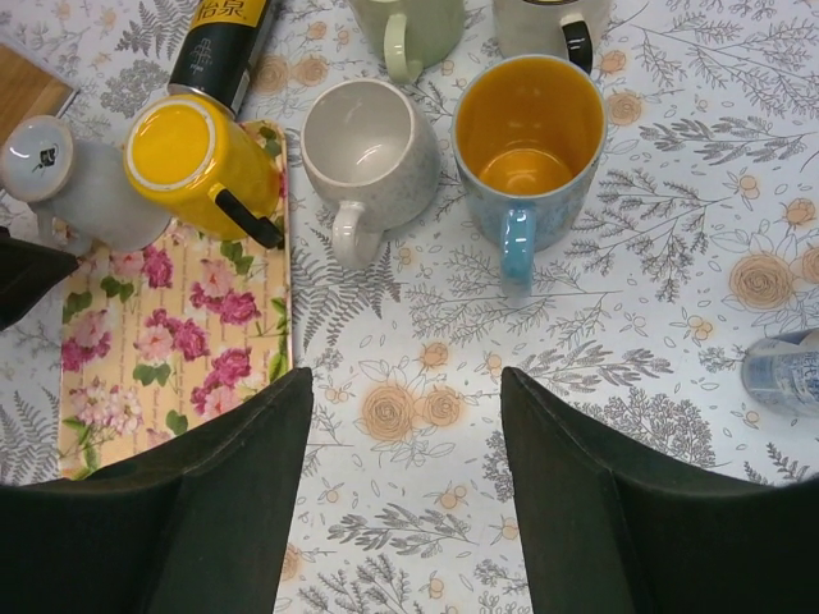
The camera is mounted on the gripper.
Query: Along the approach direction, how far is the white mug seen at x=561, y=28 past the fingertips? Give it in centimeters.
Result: 27.5
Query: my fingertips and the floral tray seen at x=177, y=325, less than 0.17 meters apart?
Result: No.
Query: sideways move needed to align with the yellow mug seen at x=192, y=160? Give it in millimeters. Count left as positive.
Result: 150
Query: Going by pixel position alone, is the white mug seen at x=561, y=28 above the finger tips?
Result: Yes.
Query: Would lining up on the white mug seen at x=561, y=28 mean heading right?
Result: Yes.
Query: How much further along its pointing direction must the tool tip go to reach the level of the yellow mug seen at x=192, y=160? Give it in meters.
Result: 0.220
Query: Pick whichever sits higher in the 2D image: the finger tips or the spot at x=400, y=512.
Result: The finger tips.
